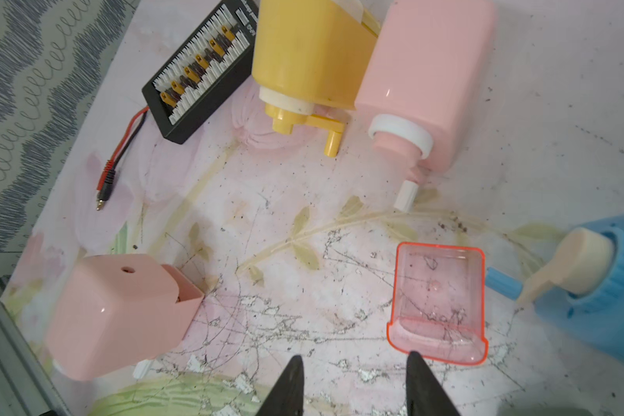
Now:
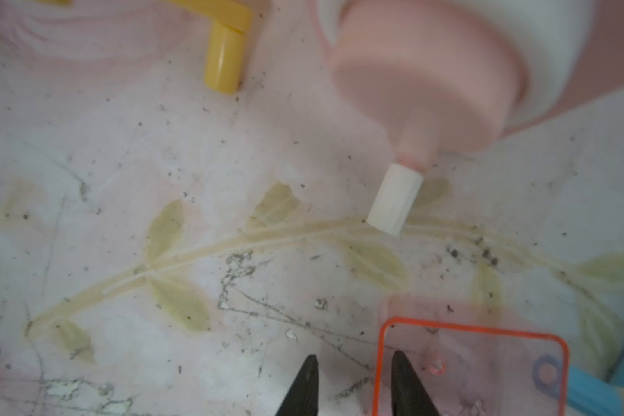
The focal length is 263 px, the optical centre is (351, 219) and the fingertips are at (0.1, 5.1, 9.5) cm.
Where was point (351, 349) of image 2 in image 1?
[389, 279]
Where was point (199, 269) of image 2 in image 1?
[315, 238]
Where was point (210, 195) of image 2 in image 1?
[322, 203]
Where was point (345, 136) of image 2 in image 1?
[385, 172]
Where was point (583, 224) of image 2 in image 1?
[514, 208]
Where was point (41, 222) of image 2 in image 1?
[247, 219]
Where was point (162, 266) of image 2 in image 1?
[298, 237]
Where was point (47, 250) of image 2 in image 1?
[248, 232]
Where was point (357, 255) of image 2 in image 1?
[391, 229]
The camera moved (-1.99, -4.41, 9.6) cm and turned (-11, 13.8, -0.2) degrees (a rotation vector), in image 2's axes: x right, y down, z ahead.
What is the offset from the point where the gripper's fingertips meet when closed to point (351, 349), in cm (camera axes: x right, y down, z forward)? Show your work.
Same point in image 1: (389, 279)
Lens distortion: small
Corrected for the turn = (389, 279) rotated by (11, -13.8, 0.2) degrees = (325, 227)
Parallax in y = 227 - 349 = -122 px
Pixels from centre = 227 - 219 = 8 px
Depth = (focal length × move down - pixels from centre × move ahead) / parallax = (263 × (-4.41) - 8 × 9.6) / (-122) = (-1159.83 - 76.8) / (-122) = -1236.63 / (-122) = 10.1 cm
Right of the camera ≈ 0.0 cm
Down from the camera ≈ 4.7 cm
From the fingertips = (right, down, depth) - fingertips = (0.0, 4.7, 10.1) - (0.1, 5.1, 9.5) = (-0.1, -0.4, 0.6) cm
Between the fingers? maybe
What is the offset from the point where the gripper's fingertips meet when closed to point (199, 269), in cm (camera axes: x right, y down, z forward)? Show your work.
Same point in image 1: (315, 238)
Lens distortion: small
Corrected for the turn = (315, 238) rotated by (11, -13.8, 0.2) degrees = (246, 186)
Parallax in y = 186 - 269 = -83 px
Pixels from centre = 186 - 219 = -33 px
Depth = (focal length × move down - pixels from centre × move ahead) / parallax = (263 × (-4.41) - (-33) × 9.6) / (-83) = (-1159.83 - (-316.8)) / (-83) = -843.03 / (-83) = 10.2 cm
Right of the camera = (x - centre x) × depth / focal length = (199 - 351) × 10.2 / 263 = -5.9 cm
Down from the camera = (y - centre y) × depth / focal length = (269 - 219) × 10.2 / 263 = 1.9 cm
From the fingertips = (right, down, depth) - fingertips = (-5.9, 1.9, 10.2) - (0.1, 5.1, 9.5) = (-6.0, -3.2, 0.7) cm
Between the fingers? no
